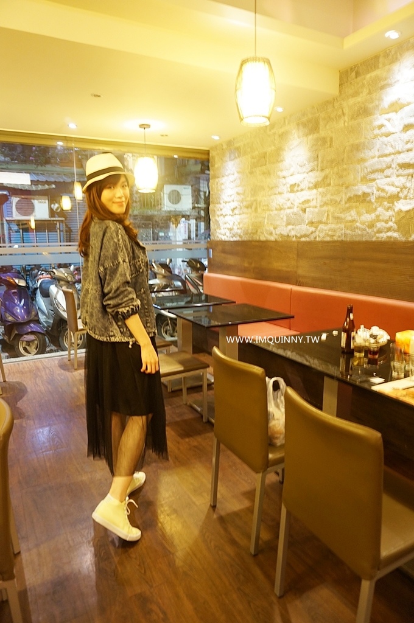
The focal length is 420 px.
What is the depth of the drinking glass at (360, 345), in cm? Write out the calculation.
Edge pixels: (358, 333), (358, 357)
Real span: about 12.0 cm
Span in the image = 357 - 333 = 24 px
Depth = focal length * real span / span in the image = 420 * 12.0 / 24 = 210.0 cm
